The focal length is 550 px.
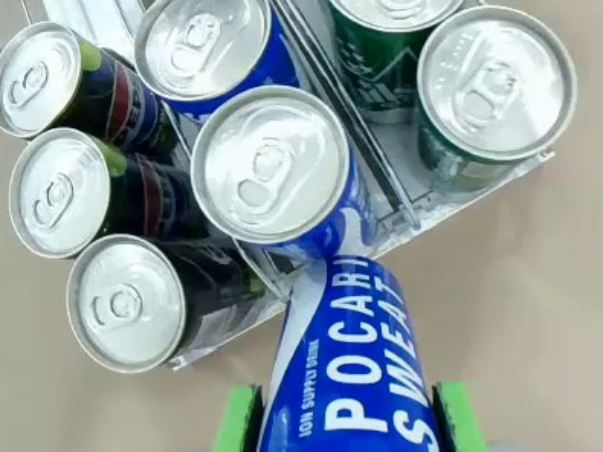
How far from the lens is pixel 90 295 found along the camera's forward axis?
20.4 centimetres

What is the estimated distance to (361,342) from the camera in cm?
14.7

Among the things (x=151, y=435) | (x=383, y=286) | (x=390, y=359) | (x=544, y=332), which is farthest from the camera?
(x=151, y=435)

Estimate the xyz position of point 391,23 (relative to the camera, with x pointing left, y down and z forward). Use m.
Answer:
(-0.029, -0.067, 0.173)

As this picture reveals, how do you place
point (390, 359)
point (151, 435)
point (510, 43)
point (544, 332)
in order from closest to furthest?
point (390, 359) → point (510, 43) → point (544, 332) → point (151, 435)

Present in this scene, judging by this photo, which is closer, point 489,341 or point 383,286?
point 383,286

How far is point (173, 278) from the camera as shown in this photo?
196mm

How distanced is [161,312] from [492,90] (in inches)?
5.48

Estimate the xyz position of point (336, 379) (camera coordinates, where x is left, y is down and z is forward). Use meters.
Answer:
(-0.008, 0.037, 0.130)

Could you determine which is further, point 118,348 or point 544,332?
point 544,332

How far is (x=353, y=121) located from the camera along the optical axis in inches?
12.09

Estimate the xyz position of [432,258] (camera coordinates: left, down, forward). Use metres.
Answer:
(-0.074, 0.018, 0.303)

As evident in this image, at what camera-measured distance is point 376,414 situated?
11.7 centimetres

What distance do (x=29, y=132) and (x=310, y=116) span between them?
0.127 metres

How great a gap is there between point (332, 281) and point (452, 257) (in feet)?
0.445

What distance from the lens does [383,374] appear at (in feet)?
0.437

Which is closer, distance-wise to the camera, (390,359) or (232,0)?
(390,359)

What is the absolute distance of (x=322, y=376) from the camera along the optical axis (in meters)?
0.133

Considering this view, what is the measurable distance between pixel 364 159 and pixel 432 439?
0.208 m

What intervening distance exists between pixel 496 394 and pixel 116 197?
231 millimetres

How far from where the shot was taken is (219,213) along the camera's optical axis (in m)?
0.172

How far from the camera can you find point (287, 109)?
16.8 centimetres

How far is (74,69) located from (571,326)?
290mm
